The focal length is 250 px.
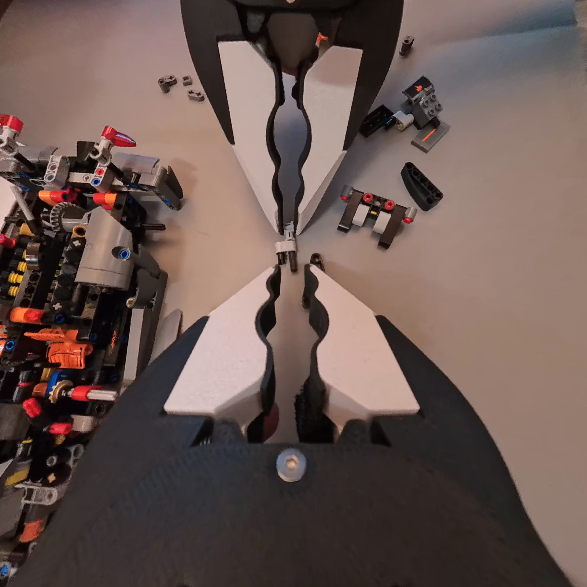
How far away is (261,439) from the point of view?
15.2 centimetres

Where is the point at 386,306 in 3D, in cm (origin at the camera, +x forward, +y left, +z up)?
(17.2, -6.5, -0.9)

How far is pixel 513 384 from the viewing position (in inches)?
6.14

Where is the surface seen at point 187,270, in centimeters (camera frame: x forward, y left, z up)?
(18.4, 7.9, 1.7)

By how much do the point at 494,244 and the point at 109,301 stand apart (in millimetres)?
271

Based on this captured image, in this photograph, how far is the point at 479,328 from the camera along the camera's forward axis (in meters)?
0.166

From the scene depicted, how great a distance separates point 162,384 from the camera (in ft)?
0.227

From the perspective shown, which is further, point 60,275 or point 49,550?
point 60,275

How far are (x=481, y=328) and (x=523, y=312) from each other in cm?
3.2

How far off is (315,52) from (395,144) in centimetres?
10.6

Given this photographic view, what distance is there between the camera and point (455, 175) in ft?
0.643

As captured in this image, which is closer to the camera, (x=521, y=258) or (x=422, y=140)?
(x=521, y=258)

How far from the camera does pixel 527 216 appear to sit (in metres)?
0.184

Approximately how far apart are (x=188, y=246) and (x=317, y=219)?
10.1cm

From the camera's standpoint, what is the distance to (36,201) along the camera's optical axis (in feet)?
0.567

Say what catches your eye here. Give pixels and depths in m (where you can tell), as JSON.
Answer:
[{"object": "model", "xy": [73, 286]}, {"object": "counter", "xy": [476, 317], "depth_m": 0.167}]

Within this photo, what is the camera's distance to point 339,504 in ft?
0.144

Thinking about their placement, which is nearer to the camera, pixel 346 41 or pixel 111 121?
pixel 346 41
